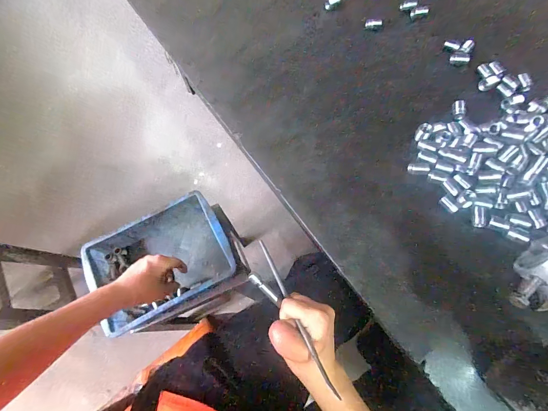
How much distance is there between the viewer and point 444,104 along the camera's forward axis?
0.439 meters

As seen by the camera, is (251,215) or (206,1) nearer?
(206,1)

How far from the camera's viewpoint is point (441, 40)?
483mm

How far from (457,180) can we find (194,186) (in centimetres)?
89.3

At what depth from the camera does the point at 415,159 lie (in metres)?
0.407

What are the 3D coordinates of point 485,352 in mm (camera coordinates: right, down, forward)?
(234, 163, 323)

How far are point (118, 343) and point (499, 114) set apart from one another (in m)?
1.109

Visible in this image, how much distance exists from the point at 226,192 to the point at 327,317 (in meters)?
0.782

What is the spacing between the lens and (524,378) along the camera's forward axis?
11.95 inches

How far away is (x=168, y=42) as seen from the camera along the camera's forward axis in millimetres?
526

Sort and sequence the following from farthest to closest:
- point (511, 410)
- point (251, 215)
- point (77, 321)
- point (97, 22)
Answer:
point (97, 22)
point (251, 215)
point (77, 321)
point (511, 410)

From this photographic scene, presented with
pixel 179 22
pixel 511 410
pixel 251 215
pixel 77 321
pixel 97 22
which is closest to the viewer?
pixel 511 410

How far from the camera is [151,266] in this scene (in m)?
0.451

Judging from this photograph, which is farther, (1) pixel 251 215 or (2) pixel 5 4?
(2) pixel 5 4

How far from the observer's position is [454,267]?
353 millimetres

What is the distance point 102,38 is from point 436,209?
1.836 meters

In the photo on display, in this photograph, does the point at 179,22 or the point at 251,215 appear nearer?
the point at 179,22

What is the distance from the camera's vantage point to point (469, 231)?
36.6cm

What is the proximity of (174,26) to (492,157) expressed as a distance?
0.563 m

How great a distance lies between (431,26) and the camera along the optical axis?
0.495 meters

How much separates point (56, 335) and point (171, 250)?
10.73 inches

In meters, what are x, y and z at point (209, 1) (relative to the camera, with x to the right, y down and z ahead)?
(-0.123, -0.387, 0.555)

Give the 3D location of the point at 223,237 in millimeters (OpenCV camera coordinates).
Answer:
(-94, 59, 539)
